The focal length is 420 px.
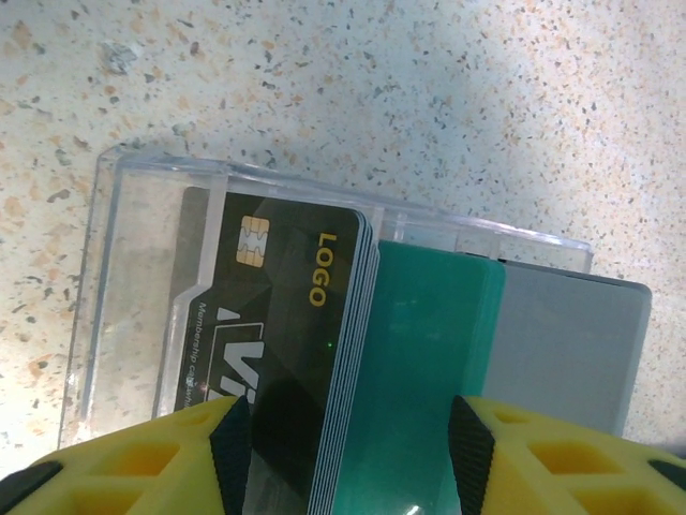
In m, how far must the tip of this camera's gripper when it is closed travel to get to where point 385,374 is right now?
0.013

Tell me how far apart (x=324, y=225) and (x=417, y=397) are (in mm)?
46

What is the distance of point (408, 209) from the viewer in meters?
0.161

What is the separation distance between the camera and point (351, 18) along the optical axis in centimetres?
13.6

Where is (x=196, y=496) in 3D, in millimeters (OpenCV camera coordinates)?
(-22, 36, 63)

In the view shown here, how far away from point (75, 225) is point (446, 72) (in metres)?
0.136

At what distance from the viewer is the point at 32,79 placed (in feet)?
0.313

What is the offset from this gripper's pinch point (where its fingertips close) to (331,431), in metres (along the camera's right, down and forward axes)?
(-0.004, 0.000, -0.007)

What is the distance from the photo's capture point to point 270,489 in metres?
0.089

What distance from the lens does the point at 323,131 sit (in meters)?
0.137

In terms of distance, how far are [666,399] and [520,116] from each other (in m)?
0.289

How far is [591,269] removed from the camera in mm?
240

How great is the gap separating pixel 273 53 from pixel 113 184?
0.195ft

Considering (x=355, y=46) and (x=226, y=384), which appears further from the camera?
(x=355, y=46)

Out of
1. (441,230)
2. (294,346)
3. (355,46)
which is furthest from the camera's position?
(441,230)

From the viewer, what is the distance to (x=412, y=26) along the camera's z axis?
0.149 m

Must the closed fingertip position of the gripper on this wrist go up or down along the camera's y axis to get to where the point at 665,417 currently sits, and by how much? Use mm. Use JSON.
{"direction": "down", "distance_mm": 92}

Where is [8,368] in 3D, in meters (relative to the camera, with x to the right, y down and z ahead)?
(-0.082, 0.026, 0.101)

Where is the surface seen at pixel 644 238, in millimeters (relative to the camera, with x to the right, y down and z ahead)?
(196, -15, 271)

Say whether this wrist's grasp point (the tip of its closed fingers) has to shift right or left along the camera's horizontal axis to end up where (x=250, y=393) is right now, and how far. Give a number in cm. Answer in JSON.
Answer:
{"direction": "left", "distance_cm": 2.3}

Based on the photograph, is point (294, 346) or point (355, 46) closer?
point (294, 346)

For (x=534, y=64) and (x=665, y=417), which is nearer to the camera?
(x=534, y=64)

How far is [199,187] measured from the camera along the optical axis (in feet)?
0.389

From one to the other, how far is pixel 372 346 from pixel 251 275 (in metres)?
0.033

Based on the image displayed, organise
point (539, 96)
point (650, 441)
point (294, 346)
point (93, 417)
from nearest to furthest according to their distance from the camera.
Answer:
point (294, 346) → point (93, 417) → point (539, 96) → point (650, 441)

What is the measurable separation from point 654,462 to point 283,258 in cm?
7.3

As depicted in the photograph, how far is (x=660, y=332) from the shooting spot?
307 mm
